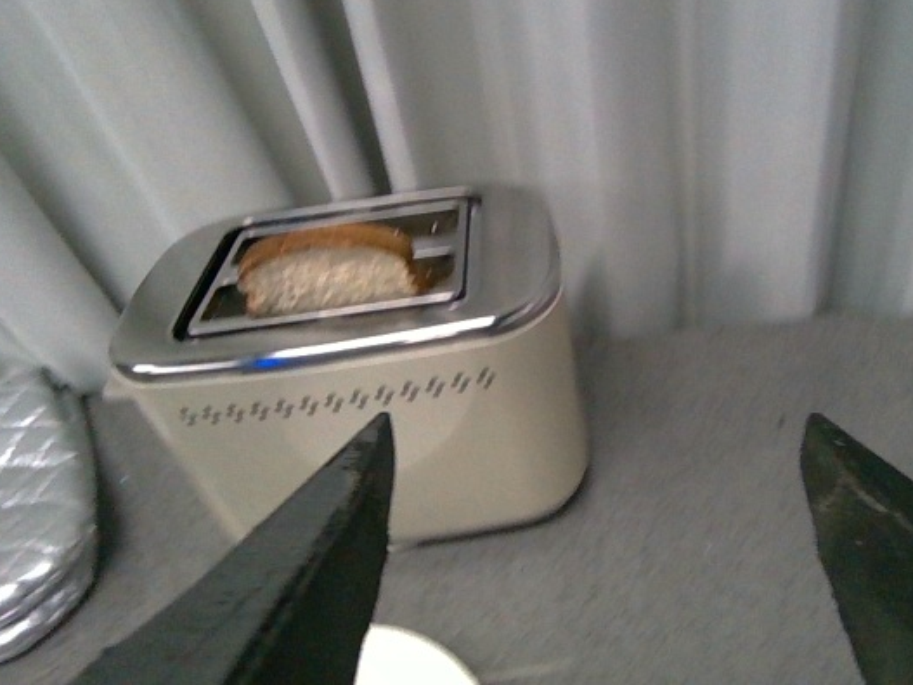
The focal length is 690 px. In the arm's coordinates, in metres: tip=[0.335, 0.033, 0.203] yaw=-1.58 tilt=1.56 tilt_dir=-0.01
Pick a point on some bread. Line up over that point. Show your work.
Bread: at (330, 267)
Where the gripper would land: below the image
Offset right in the image: about -0.126 m
Offset up in the image: about 0.233 m
Image right, in the arm's axes = (cos(yaw), sin(yaw)) = (cos(-1.58), sin(-1.58)) = (-0.009, -1.000)
Image up, in the arm's axes = (-sin(yaw), cos(yaw)) = (1.000, -0.009)
Move = offset right * image right + offset up * image up = -0.126 * (-0.009, -1.000) + 0.233 * (1.000, -0.009) = (0.234, 0.124) m
Goal = tip + move = (0.335, 0.033) + (0.234, 0.124) = (0.569, 0.157) m
Distance to move = sqrt(0.234^2 + 0.124^2) = 0.265 m
Lined up to begin with (within 0.02 m)? 0.265 >= 0.02, so no
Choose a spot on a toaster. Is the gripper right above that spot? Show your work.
Toaster: at (248, 397)
Where the gripper would land: below the image
Offset right in the image: about -0.178 m
Offset up in the image: about 0.198 m
Image right, in the arm's axes = (cos(yaw), sin(yaw)) = (cos(-1.58), sin(-1.58)) = (-0.009, -1.000)
Image up, in the arm's axes = (-sin(yaw), cos(yaw)) = (1.000, -0.009)
Move = offset right * image right + offset up * image up = -0.178 * (-0.009, -1.000) + 0.198 * (1.000, -0.009) = (0.200, 0.176) m
Goal = tip + move = (0.335, 0.033) + (0.200, 0.176) = (0.535, 0.209) m
Distance to move = sqrt(0.200^2 + 0.176^2) = 0.266 m
Lined up (within 0.02 m)? 0.266 >= 0.02, so no
